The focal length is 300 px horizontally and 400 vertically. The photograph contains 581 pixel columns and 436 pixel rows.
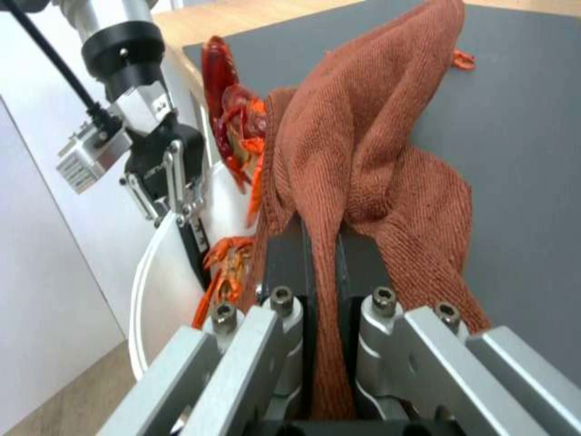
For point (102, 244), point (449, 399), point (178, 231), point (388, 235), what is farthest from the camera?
point (102, 244)

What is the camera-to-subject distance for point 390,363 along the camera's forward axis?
0.08 meters

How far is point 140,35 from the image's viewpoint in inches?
10.33

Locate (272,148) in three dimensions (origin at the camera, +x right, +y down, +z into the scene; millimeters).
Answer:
(-9, -28, 154)

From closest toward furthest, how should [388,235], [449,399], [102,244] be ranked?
[449,399], [388,235], [102,244]

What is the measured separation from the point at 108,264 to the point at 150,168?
81.5 centimetres

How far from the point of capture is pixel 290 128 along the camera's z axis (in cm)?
14.7

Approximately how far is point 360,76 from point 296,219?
0.223 feet

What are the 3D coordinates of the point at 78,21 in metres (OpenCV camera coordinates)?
(-0.185, -0.129, 0.255)

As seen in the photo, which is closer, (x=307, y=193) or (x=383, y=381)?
(x=383, y=381)

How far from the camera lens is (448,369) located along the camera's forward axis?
0.207ft

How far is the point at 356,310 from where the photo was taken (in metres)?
0.09

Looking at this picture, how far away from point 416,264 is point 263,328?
73mm

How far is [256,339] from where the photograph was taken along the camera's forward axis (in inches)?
2.82

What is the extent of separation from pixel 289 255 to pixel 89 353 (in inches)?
46.81

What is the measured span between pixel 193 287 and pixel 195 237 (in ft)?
0.12

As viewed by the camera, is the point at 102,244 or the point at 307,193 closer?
the point at 307,193

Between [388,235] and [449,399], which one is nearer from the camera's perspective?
[449,399]

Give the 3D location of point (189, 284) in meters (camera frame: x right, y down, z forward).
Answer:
(-0.098, 0.048, 0.287)

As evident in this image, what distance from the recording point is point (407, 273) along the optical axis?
0.385 feet

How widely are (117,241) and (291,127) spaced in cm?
95.6

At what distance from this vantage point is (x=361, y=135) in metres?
0.14

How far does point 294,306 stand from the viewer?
0.09 metres
